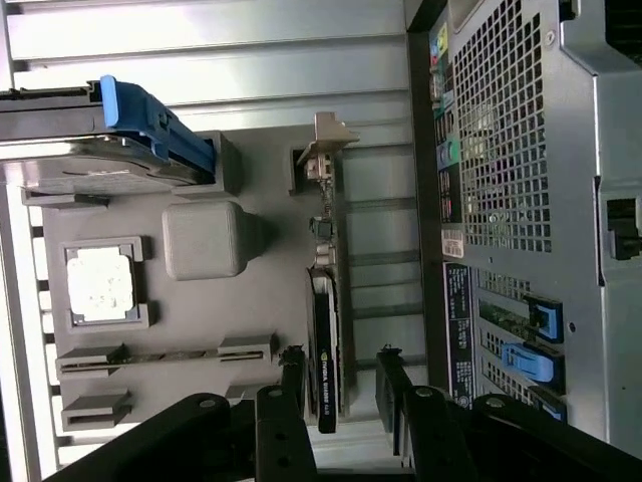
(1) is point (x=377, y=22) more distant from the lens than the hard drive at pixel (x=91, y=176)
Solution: yes
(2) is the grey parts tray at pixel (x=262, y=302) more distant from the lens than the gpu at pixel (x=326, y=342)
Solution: yes
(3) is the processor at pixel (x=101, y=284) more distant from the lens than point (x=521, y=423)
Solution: yes
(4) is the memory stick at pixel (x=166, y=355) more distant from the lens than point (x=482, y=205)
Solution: yes
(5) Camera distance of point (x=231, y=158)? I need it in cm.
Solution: It's roughly 26.5 centimeters from the lens.
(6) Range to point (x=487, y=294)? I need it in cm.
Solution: The camera is 25.8 centimeters from point (x=487, y=294).
